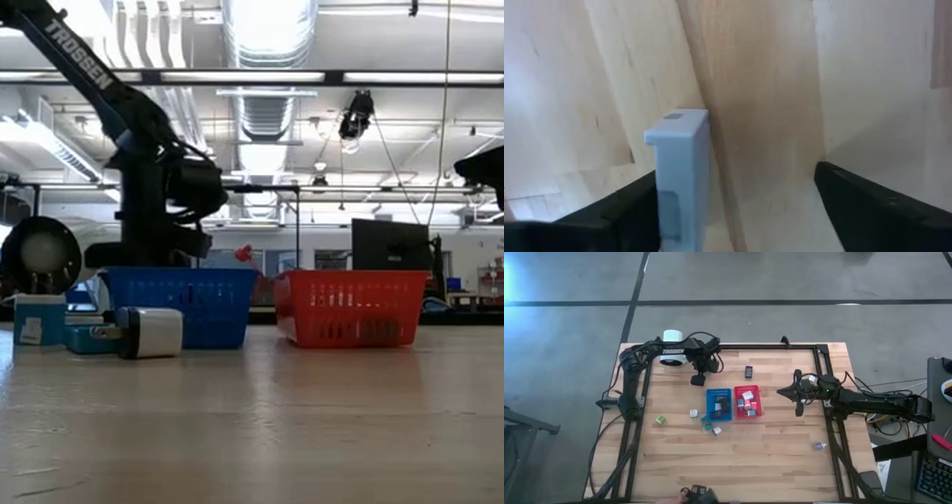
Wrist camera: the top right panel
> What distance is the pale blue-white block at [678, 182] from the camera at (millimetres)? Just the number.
68
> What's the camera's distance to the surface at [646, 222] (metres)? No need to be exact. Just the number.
0.07
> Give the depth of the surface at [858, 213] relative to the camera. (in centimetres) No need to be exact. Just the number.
8
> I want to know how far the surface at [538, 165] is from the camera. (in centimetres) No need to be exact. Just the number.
11
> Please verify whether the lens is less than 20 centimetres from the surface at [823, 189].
yes
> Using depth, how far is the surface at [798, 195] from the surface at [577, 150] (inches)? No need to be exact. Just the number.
4
